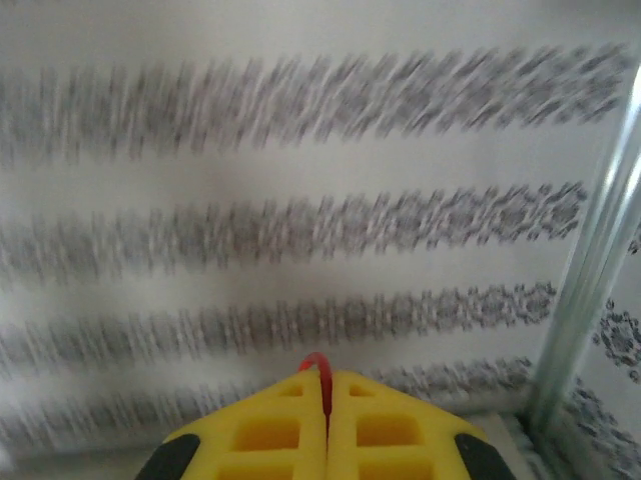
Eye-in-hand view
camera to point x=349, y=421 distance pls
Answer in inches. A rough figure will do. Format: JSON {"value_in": 3}
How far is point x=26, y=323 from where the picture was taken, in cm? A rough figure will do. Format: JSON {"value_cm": 45}
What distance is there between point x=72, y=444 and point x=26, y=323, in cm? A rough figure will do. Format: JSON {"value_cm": 23}
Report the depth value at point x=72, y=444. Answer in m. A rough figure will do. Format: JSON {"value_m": 0.56}
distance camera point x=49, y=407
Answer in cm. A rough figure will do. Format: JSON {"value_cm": 52}
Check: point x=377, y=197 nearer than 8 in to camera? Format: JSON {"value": false}
